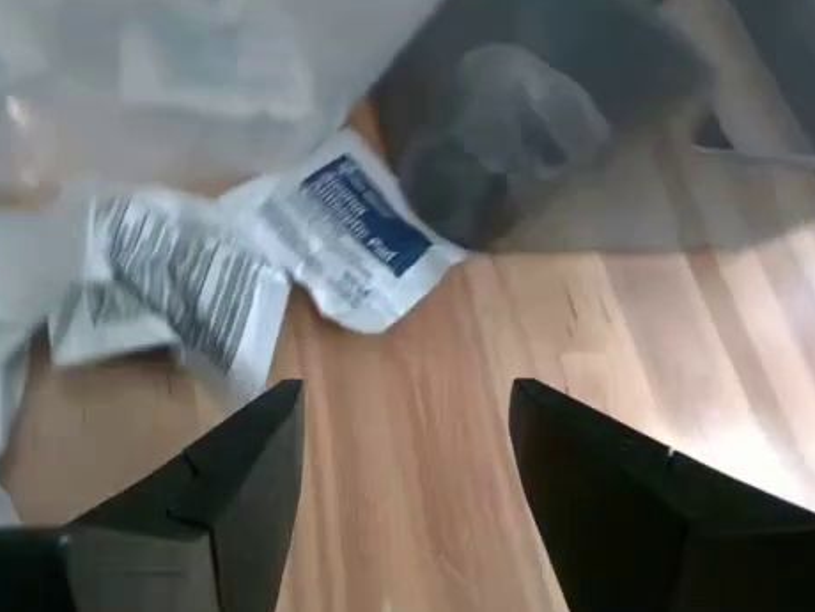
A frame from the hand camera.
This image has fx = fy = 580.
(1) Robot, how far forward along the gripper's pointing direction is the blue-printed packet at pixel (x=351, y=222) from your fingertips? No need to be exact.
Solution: Something like 6 cm.
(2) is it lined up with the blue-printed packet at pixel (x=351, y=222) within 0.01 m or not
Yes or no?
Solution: no
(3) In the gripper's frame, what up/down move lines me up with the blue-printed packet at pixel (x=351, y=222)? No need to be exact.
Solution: Shift 2 cm up.
